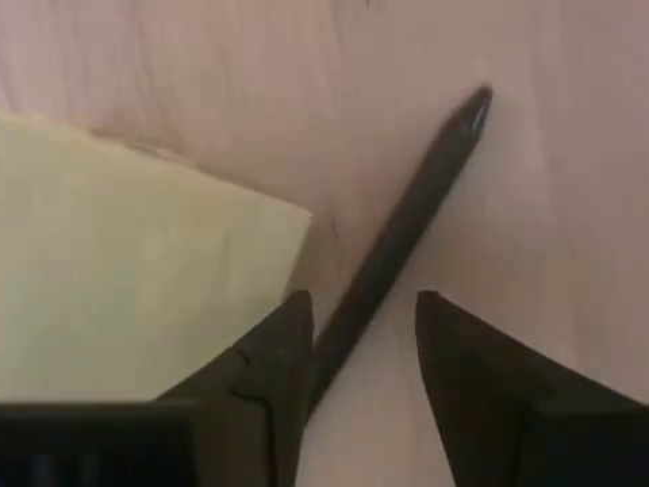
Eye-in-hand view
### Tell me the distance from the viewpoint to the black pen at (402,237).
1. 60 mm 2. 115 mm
2. 115 mm

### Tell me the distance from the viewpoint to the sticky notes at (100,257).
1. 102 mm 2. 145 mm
1. 102 mm

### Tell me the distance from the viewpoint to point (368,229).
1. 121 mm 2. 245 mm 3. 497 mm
1. 121 mm

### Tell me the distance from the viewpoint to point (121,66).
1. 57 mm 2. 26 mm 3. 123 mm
3. 123 mm

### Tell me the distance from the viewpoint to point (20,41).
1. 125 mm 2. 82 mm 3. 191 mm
1. 125 mm

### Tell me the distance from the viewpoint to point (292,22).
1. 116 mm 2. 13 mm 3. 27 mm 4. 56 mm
1. 116 mm

